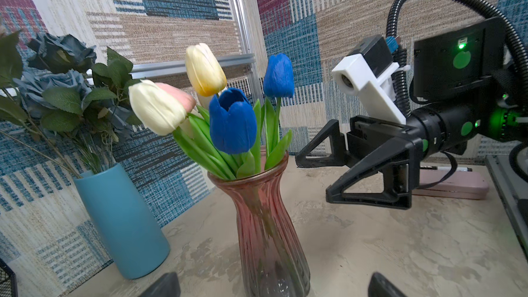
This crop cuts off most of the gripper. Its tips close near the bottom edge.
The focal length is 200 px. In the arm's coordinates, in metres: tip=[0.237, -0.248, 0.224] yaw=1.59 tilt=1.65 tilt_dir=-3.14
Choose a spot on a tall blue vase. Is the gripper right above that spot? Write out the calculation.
Tall blue vase: at (122, 222)
Spot straight below the gripper: below the picture
Offset right in the picture ≈ -0.299 m
Offset up in the picture ≈ 0.246 m
Picture right, in the arm's axes = (cos(yaw), sin(yaw)) = (cos(1.59), sin(1.59)) = (-0.019, 1.000)
Picture up, in the arm's axes = (-sin(yaw), cos(yaw)) = (-1.000, -0.019)
Move = offset right · picture right + offset up · picture up = -0.299 · (-0.019, 1.000) + 0.246 · (-1.000, -0.019) = (-0.240, -0.304) m
Target = tip + move = (0.237, -0.248) + (-0.240, -0.304) = (-0.003, -0.552) m
Distance to move = √((-0.240)² + (-0.304)²) = 0.387 m
Lined up (within 0.02 m)? 0.387 ≥ 0.02, so no
